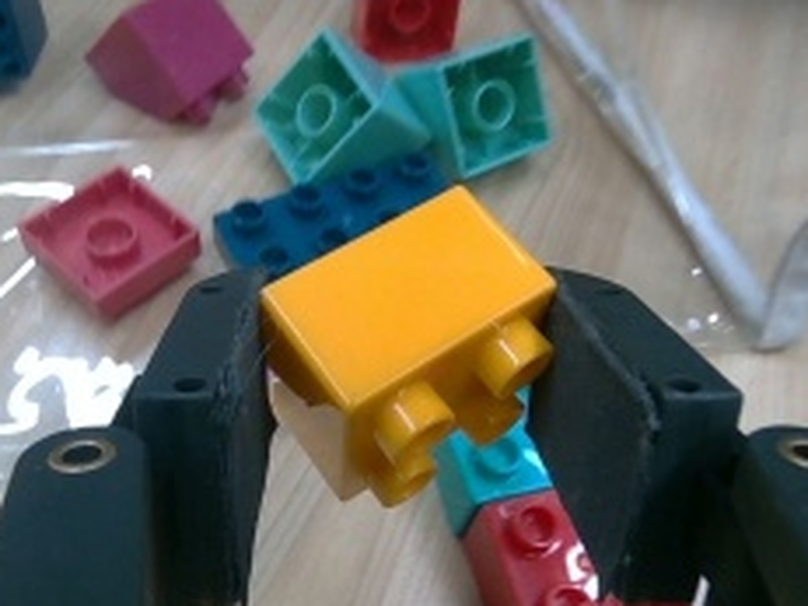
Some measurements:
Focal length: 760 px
1. Which side of the blue brick @ <281, 229>, right or left from the camera's view, is nearer to the sloped plastic brick @ <473, 89> for a hand to reach in?
Right.
2. In OpenGL-style texture coordinates with v = 0 at the bottom of the image, which has the greater v, the blue brick @ <281, 229> or the magenta block @ <169, 54>?
The magenta block.
3. Suppose the sloped plastic brick @ <473, 89> stays put and the blue brick @ <281, 229> gets nudged away from it. Seen from the camera, does the blue brick @ <281, 229> slide right or left?
Left.
